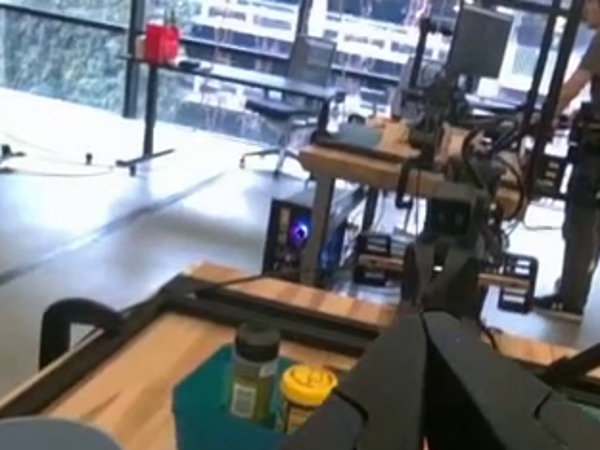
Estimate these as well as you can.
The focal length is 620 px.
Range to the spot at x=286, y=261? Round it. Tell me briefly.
Somewhere near 279 centimeters.

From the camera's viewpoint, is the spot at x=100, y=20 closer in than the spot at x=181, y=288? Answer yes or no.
No.

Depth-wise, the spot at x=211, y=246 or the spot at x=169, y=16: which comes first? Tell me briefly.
The spot at x=211, y=246 is closest.

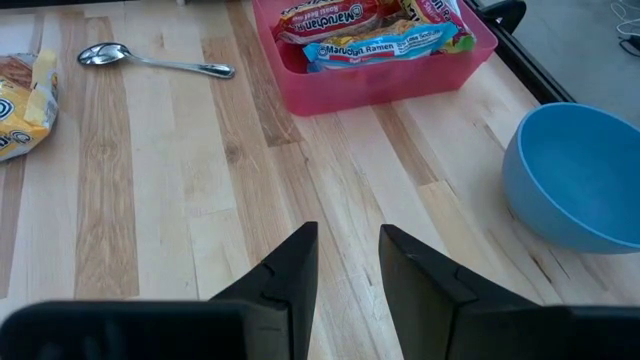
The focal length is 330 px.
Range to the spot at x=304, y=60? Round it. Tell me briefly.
Somewhere near 35 centimeters.

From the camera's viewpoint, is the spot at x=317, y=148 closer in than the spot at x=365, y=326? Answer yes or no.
No.

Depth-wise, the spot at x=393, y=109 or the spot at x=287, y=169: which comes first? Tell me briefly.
The spot at x=287, y=169 is closest.

